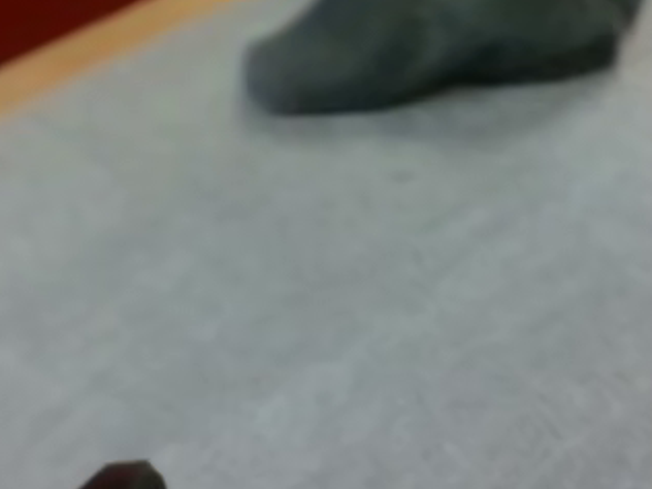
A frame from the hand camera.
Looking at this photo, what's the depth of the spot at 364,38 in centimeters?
I'd estimate 66.5 centimetres.
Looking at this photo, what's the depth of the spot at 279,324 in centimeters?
I'd estimate 56.8 centimetres.
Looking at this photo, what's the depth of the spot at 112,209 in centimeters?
I'd estimate 62.8 centimetres.
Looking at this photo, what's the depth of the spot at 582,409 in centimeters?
I'd estimate 52.1 centimetres.
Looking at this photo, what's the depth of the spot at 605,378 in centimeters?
I'd estimate 53.1 centimetres.
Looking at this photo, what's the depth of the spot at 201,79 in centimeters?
I'd estimate 69.6 centimetres.
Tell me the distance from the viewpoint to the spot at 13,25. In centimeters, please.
It's roughly 103.9 centimetres from the lens.
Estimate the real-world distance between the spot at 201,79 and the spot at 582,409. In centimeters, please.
Around 29.5 centimetres.
